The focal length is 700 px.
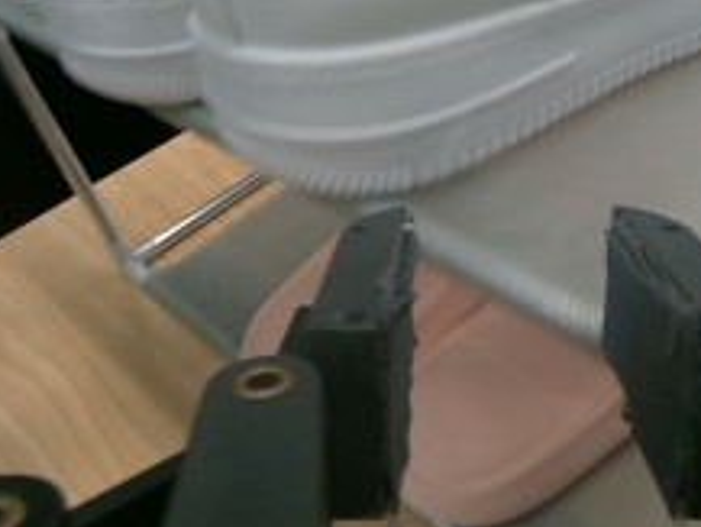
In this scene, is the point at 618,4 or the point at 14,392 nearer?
the point at 618,4

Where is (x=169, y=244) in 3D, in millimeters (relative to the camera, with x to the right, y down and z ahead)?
(-117, -14, 487)

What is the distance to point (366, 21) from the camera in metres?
0.156

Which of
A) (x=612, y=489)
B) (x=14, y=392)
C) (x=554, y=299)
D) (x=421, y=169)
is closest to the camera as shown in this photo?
(x=554, y=299)

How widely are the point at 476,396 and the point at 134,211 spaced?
31.7cm

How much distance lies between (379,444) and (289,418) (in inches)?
0.55

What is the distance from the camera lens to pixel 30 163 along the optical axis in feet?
4.369

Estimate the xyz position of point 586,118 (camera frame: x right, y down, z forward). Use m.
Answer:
(0.066, -0.040, 0.187)

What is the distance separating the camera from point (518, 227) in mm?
158

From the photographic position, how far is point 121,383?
415 mm

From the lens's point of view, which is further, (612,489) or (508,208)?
(612,489)

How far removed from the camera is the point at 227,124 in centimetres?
19.2

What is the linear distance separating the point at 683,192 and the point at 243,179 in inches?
15.60

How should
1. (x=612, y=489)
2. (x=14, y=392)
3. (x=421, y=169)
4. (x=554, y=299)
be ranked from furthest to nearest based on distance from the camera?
(x=14, y=392), (x=612, y=489), (x=421, y=169), (x=554, y=299)

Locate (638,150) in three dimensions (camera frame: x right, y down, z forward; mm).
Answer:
(74, -29, 172)

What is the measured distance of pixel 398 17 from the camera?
0.514 feet

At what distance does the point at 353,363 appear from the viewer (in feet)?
0.245

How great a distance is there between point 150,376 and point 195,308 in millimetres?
47

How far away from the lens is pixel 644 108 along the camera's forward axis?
7.27 inches

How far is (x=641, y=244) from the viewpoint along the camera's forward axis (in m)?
0.088

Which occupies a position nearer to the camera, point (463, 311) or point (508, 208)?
point (508, 208)

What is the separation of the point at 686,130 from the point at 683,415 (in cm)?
12.6

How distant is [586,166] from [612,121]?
0.074 ft
